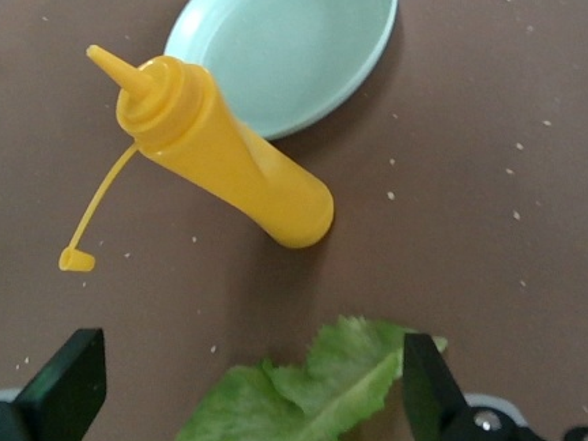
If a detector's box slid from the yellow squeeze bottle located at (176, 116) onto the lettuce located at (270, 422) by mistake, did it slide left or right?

Right.

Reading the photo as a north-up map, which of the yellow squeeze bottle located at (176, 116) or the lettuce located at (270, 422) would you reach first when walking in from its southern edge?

The lettuce.

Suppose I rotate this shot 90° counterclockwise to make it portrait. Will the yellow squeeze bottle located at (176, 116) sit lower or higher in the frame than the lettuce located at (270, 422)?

Lower.

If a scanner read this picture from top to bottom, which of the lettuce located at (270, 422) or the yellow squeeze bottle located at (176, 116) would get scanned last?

The lettuce.

